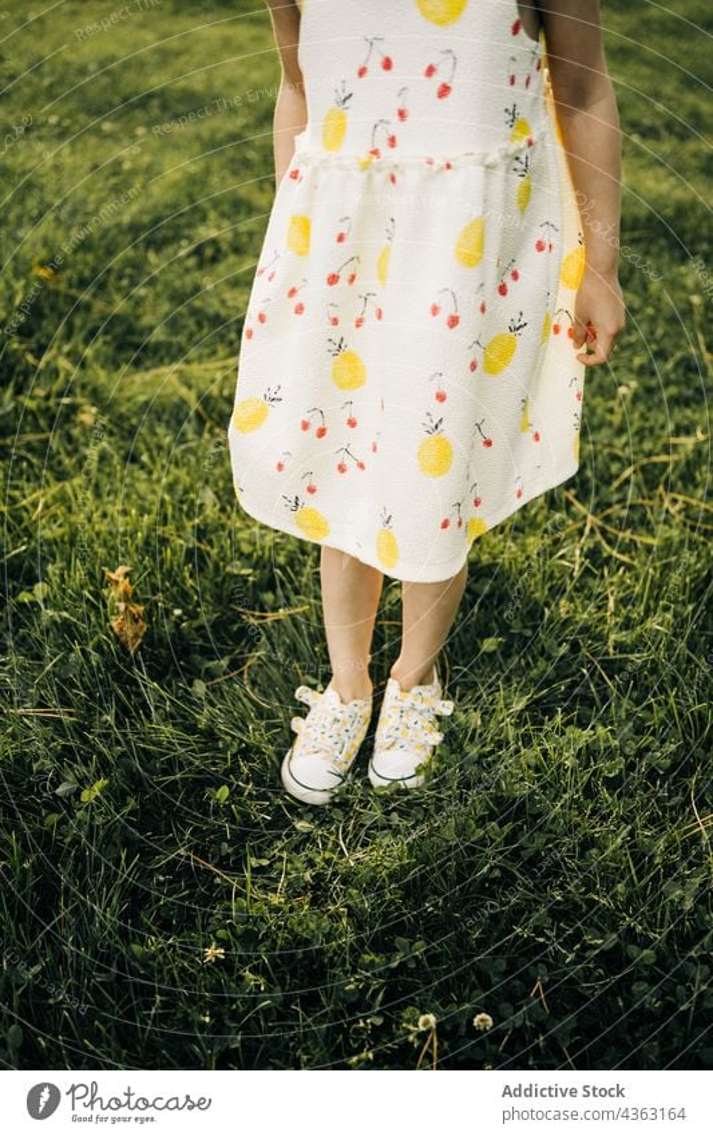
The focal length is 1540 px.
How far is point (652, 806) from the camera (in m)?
1.853
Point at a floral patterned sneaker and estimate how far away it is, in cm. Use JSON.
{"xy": [324, 744], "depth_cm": 191.7}
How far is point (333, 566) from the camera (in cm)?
188.5
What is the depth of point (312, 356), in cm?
170.4
